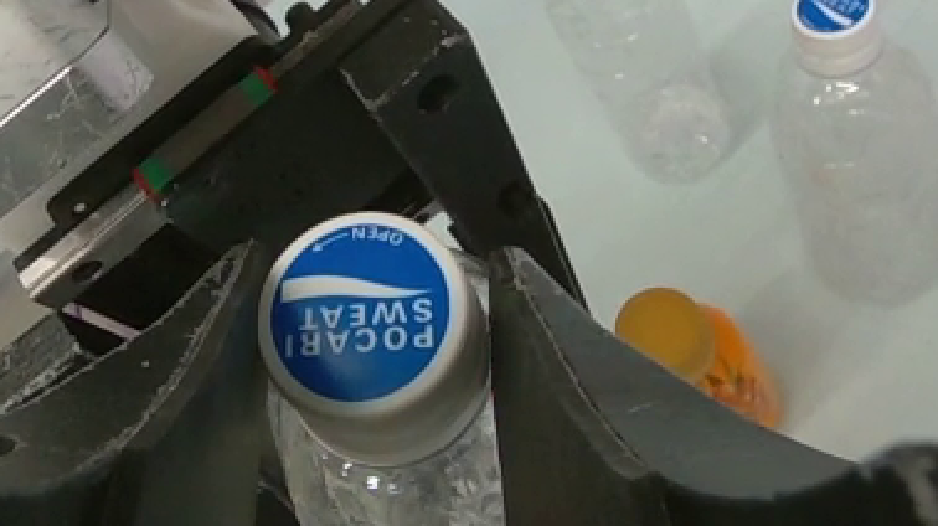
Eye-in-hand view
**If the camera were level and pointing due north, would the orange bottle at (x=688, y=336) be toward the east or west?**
East

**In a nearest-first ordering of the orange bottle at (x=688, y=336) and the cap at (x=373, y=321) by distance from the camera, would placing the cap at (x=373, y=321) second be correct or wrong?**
Wrong

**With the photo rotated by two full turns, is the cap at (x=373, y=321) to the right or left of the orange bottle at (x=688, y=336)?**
Left

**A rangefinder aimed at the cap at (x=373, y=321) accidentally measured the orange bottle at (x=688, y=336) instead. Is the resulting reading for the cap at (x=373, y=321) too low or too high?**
Too high

